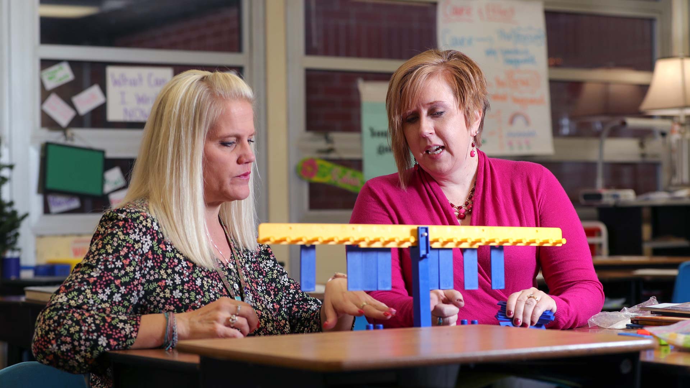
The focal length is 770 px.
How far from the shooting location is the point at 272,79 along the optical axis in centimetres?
427

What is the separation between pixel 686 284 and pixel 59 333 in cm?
219

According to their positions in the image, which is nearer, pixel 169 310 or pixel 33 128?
pixel 169 310

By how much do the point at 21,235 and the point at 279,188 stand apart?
4.45ft

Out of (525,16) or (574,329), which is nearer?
(574,329)

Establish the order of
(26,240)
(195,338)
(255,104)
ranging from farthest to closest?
1. (26,240)
2. (255,104)
3. (195,338)

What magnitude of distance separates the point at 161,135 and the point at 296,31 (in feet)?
9.55

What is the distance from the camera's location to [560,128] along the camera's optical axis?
193 inches

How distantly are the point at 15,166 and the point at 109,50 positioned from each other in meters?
0.76

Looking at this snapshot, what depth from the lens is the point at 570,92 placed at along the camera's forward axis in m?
4.93

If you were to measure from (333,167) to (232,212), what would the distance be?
106 inches

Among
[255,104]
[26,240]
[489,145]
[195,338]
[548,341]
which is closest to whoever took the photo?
[548,341]

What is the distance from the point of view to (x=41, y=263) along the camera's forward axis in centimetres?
391

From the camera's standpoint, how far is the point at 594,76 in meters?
4.96

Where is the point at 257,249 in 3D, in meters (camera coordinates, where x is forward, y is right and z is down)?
(1.74, -0.20, 0.13)

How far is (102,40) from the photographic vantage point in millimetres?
4008

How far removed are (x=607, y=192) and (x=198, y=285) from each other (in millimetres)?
3482

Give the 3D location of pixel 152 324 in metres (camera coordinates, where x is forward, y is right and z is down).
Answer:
(1.35, -0.34, 0.23)

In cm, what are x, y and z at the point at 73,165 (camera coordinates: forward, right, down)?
(391, -139, -15)

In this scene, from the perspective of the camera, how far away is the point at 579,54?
16.4 feet

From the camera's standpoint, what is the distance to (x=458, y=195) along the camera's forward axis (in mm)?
1760

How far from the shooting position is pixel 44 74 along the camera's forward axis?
12.8 feet

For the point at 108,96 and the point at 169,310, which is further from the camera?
the point at 108,96
